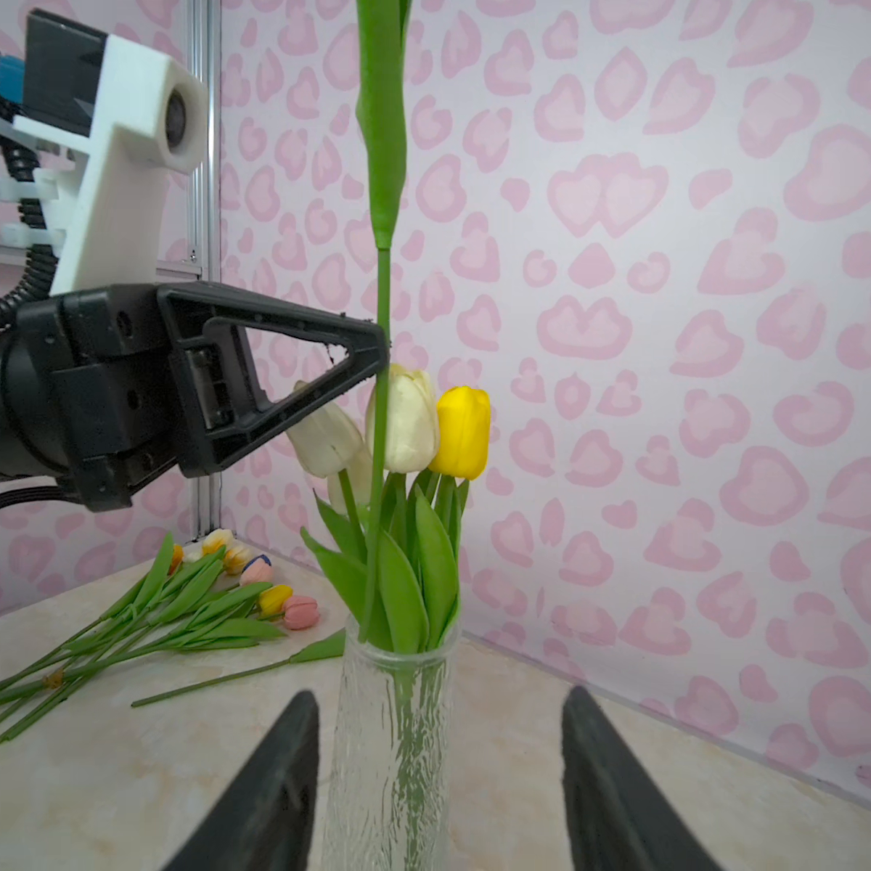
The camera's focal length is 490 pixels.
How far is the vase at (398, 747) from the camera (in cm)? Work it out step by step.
Actual size ≈ 6.5 cm
Edges: (333, 743), (447, 750)
Size in pixels = sqrt((447 - 333)^2 + (750 - 743)^2) = 114 px
Distance from the camera = focal length * actual size / size in pixels = 490 * 6.5 / 114 = 27.9 cm
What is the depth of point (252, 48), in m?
0.701
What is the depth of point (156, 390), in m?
0.174
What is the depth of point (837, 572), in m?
0.450
